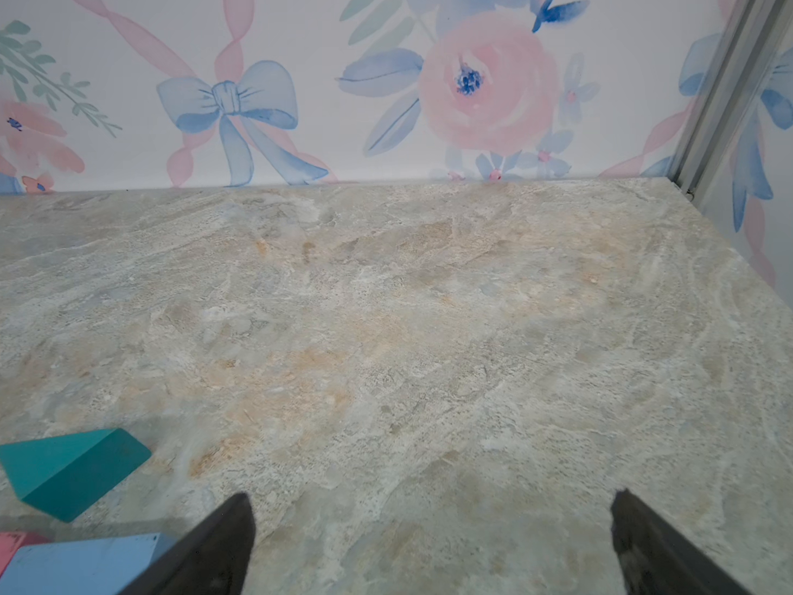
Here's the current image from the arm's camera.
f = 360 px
Q1. For the next grasp on the light blue block at pixel (70, 575), shift left or shift right?
A1. In this image, the light blue block at pixel (70, 575) sits on the gripper's left.

Q2. Tell me how far the end effector's fingertips are from the teal wedge at pixel (72, 470).
A2. Distance from the fingertips to the teal wedge at pixel (72, 470): 19.2 cm.

Q3. Going by the picture from the wrist, should the gripper shift up or shift down to point at the light blue block at pixel (70, 575)?
A3. In the gripper's camera frame, the direction toward the light blue block at pixel (70, 575) is down.

